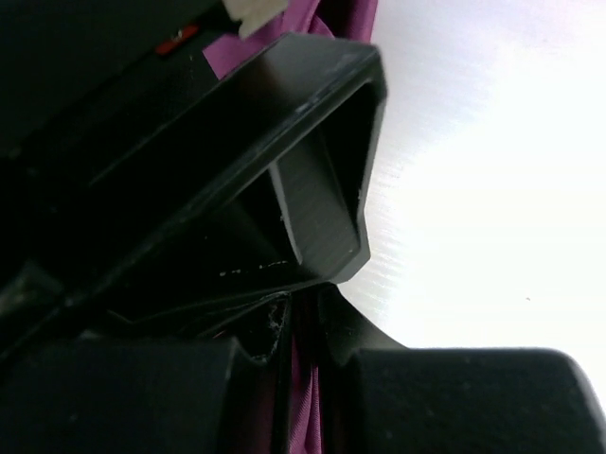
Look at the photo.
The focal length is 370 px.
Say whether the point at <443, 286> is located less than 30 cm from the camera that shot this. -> yes
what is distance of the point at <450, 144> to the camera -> 14.8 cm, roughly.
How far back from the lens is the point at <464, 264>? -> It's 15.0 cm away.
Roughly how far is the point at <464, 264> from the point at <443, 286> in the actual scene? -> 1.2 cm
